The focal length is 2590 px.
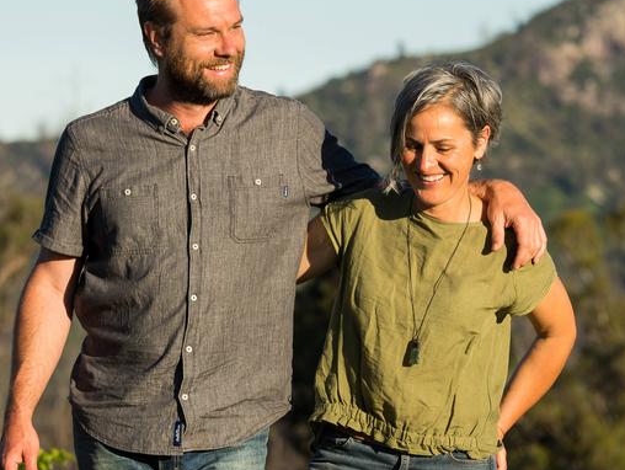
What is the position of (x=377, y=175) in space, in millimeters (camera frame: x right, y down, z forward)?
(172, -158, 6870)

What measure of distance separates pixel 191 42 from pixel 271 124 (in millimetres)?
426

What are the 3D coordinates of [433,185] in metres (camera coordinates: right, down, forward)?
(0.29, -0.12, 6.09)

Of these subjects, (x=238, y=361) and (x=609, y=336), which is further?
(x=609, y=336)

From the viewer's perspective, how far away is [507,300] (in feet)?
20.3

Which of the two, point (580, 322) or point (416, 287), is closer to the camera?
point (416, 287)

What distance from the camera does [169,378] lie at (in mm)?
6233

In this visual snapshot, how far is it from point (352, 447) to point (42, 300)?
957mm

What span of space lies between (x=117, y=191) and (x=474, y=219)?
34.4 inches

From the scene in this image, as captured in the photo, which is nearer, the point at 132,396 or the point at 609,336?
the point at 132,396

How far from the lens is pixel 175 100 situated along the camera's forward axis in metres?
6.43

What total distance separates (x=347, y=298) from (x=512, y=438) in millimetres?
57609

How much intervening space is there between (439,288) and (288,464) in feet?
197

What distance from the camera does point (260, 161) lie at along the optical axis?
6.50m

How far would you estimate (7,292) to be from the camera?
231 feet

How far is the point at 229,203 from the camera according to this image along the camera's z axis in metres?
6.36

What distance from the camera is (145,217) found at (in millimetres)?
6282

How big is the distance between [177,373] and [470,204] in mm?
823

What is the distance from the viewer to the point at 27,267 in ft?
243

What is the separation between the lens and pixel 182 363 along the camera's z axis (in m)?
6.20

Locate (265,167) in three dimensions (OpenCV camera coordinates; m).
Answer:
(-0.12, -0.17, 6.51)
